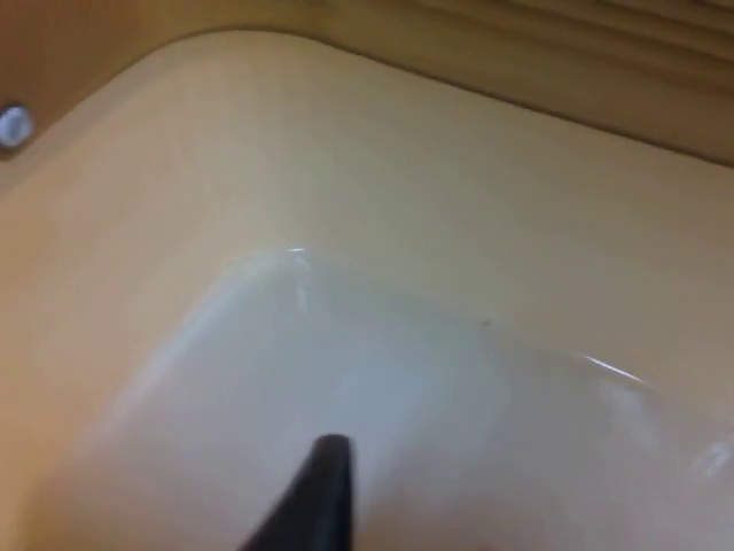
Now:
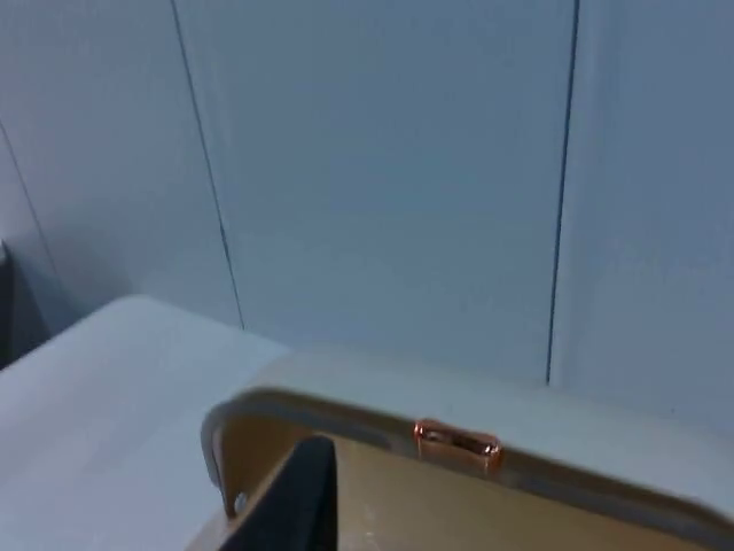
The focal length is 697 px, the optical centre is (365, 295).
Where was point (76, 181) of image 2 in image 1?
out of view
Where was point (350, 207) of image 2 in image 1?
out of view
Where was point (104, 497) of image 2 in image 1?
out of view
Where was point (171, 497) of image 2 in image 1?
out of view
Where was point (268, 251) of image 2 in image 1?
out of view
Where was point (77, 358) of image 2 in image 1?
out of view
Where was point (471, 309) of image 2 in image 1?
out of view
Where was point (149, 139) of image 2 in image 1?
out of view
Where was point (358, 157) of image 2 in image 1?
out of view
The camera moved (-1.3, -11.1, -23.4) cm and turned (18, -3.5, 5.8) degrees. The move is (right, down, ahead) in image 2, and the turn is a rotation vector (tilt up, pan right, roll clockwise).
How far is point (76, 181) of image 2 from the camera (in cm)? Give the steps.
Match in image 1: out of view, so can't triangulate
Depth by eye ≈ 90.7 cm
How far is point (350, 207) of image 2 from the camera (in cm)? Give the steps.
Match in image 1: out of view, so can't triangulate
Depth by eye ≈ 67.1 cm
